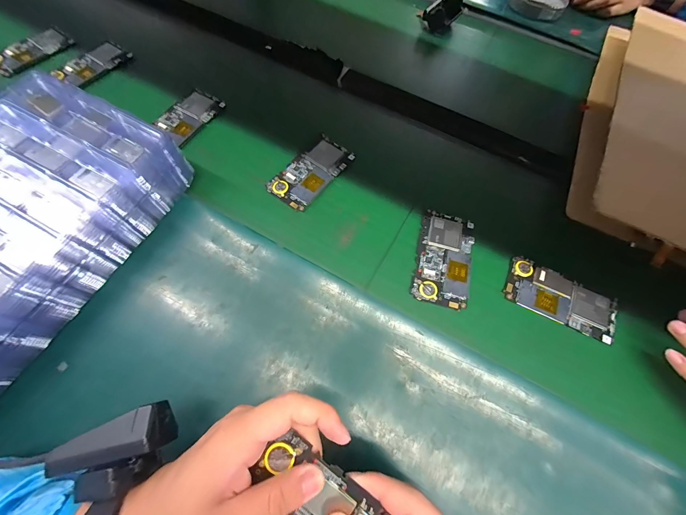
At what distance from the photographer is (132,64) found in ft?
1.67

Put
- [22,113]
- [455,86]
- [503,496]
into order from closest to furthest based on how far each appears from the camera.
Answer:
[503,496]
[22,113]
[455,86]

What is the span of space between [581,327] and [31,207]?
60.3 centimetres

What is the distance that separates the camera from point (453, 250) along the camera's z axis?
0.36 meters

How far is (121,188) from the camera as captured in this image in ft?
1.00

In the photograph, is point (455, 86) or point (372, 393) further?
point (455, 86)

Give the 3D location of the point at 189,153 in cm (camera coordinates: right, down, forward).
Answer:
(-21.4, -14.5, 40.5)

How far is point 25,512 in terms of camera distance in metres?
0.19

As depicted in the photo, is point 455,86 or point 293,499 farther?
point 455,86

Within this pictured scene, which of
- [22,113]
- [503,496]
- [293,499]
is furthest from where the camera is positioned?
[22,113]

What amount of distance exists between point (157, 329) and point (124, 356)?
39 mm

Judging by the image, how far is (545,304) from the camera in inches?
13.45

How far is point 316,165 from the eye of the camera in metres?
0.41

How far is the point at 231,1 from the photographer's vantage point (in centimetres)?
78.0

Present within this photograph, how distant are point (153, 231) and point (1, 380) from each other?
0.635ft

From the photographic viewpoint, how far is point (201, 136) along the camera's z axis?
43.3 centimetres

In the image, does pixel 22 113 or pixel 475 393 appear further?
pixel 22 113

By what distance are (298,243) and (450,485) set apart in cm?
28.7

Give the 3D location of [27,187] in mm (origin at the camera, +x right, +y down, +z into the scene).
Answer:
(-330, -73, 304)

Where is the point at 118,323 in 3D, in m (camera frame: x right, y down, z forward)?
(-0.245, 0.072, 0.319)

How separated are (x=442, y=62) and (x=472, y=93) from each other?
0.09 m

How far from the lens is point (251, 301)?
32.8 cm

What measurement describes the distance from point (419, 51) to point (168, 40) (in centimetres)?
47.1
